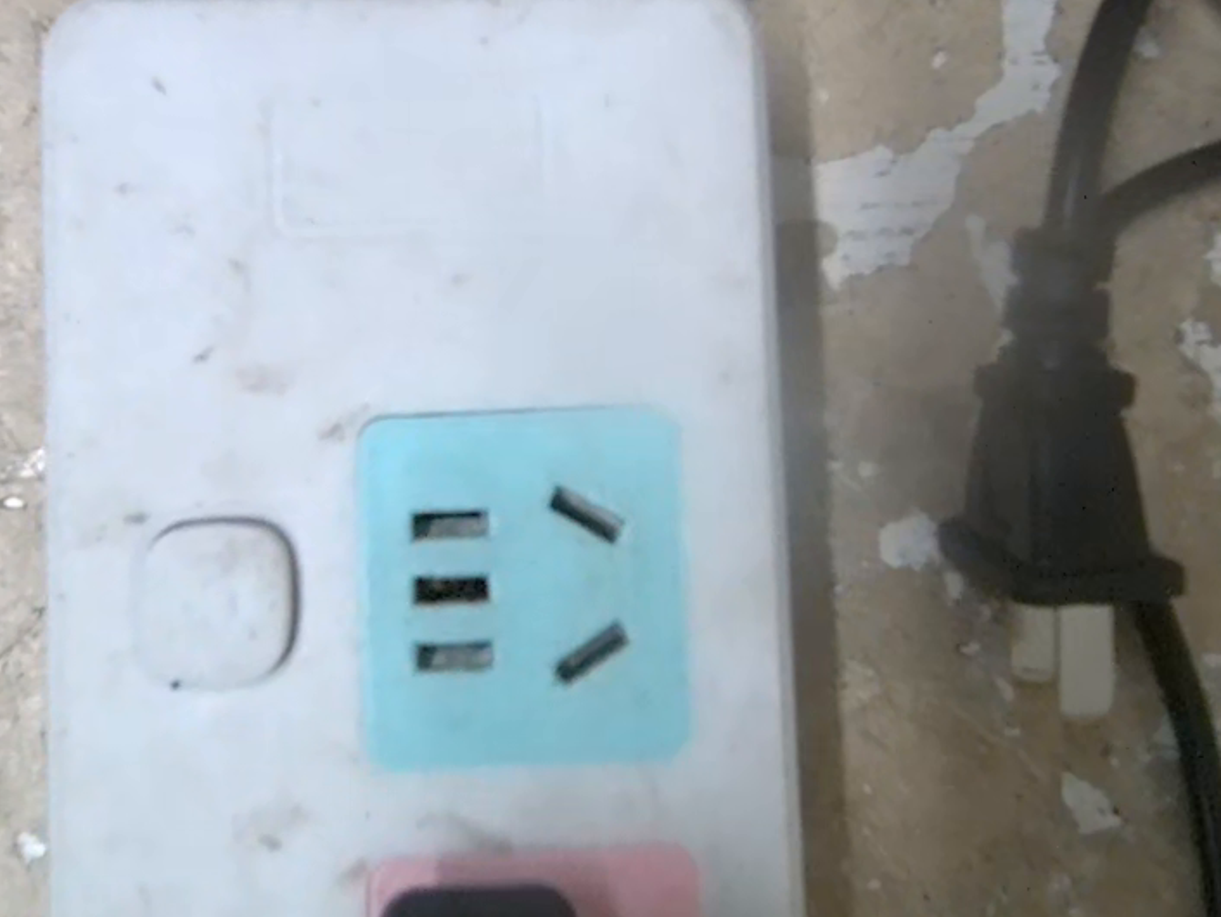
Query: If a tool must reach the pink socket at 664,888 from the side facing the loose plug at 1057,495, is that left or right, from the camera's view?
Result: Right
Query: If the image's left-right axis were reversed, which side of the loose plug at 1057,495 would the white power strip at 400,187 be on: left or right?
Result: Right
Query: Printing this photo line by line beginning at the top, would the pink socket at 664,888 start printing earlier than the blue socket at 517,585?
Result: No
Query: If the image were wrongly displayed as its mirror image, which way would one look from the white power strip at 400,187 to find the pink socket at 664,888, right or left?
Result: Left
